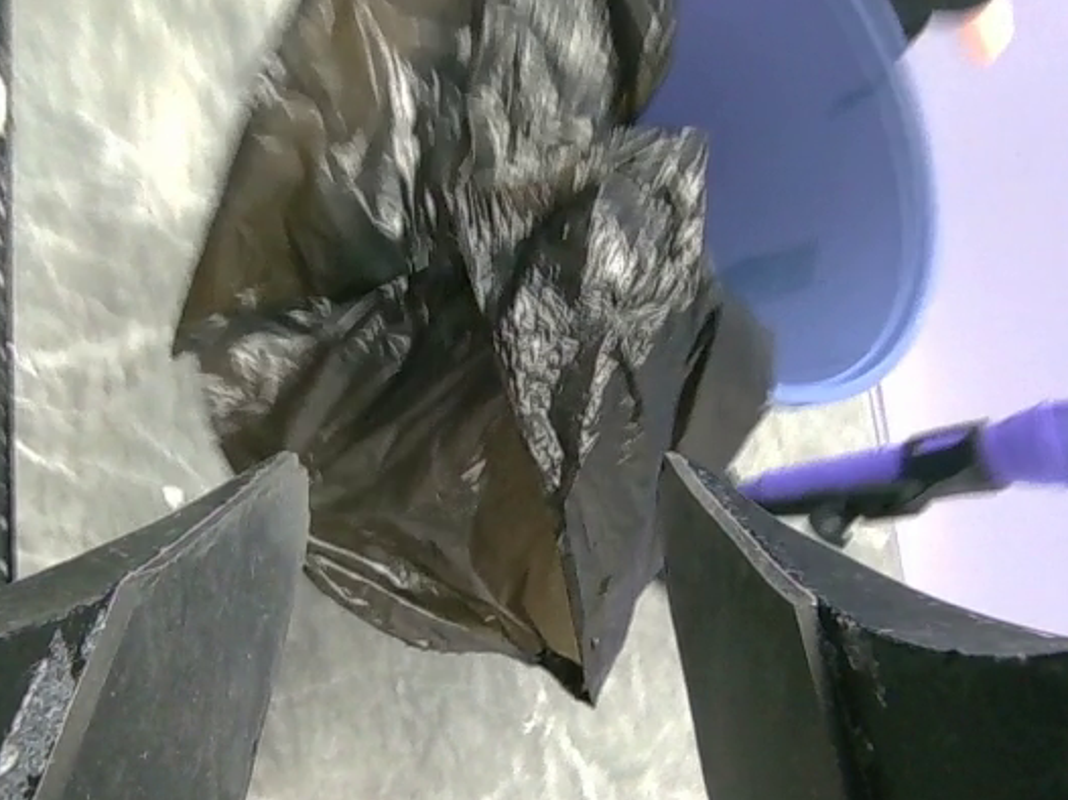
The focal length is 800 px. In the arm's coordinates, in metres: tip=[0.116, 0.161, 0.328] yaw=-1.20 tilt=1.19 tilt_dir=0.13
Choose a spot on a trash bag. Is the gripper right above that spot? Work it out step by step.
Trash bag: pixel (455, 301)
Going straight down, the gripper lands at: (344, 501)
Offset right in the picture: about 0.023 m
Offset up in the picture: about 0.054 m
Picture right, in the arm's axes = (cos(yaw), sin(yaw)) = (cos(-1.20), sin(-1.20)) = (0.362, -0.932)
Picture up, in the arm's axes = (-sin(yaw), cos(yaw)) = (0.932, 0.362)
Move = offset right * picture right + offset up * picture up = 0.023 * (0.362, -0.932) + 0.054 * (0.932, 0.362) = (0.059, -0.002) m
Target = tip + move = (0.116, 0.161) + (0.059, -0.002) = (0.175, 0.159) m
Length of the move = sqrt(0.059^2 + (-0.002)^2) = 0.059 m
Lined up (within 0.02 m)? 0.059 >= 0.02, so no
